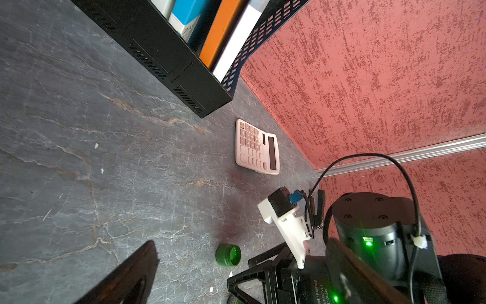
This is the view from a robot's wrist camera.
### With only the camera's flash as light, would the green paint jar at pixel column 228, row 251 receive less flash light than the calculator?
no

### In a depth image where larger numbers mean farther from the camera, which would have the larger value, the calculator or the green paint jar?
the calculator

